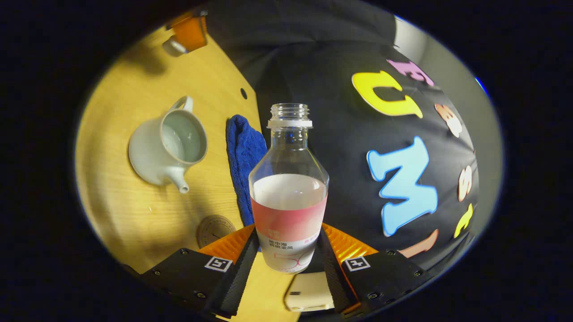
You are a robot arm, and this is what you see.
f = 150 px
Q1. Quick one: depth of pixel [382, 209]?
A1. 0.393 metres

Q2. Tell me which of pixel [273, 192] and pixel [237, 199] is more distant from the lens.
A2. pixel [237, 199]

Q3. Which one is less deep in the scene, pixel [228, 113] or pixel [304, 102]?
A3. pixel [228, 113]

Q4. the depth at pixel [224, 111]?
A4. 0.355 metres

